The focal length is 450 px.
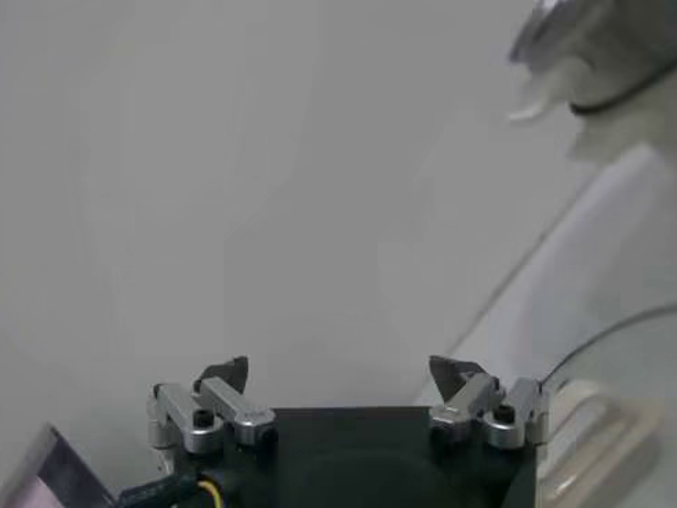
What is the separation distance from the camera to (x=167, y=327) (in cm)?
72.4

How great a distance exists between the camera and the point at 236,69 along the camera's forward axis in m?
0.650

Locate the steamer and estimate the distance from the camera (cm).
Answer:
(643,55), 28.3 cm

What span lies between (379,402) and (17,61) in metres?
0.771

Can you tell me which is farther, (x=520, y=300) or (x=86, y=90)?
(x=86, y=90)

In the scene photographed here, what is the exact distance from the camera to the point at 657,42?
10.68 inches

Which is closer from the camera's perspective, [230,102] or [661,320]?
[661,320]

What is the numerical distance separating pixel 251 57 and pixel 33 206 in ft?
1.390

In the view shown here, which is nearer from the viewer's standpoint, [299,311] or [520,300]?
[520,300]

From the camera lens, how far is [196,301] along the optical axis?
0.713 meters

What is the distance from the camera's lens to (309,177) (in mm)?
669

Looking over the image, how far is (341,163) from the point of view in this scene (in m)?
0.664

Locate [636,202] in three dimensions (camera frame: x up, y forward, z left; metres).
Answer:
(0.057, 0.517, -0.330)

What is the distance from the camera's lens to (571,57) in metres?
0.311

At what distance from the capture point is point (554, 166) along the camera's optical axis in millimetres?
648

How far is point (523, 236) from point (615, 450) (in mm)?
411

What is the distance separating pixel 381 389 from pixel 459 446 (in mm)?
588

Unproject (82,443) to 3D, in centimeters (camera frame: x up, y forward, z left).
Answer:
(-33.5, 76.8, 45.3)
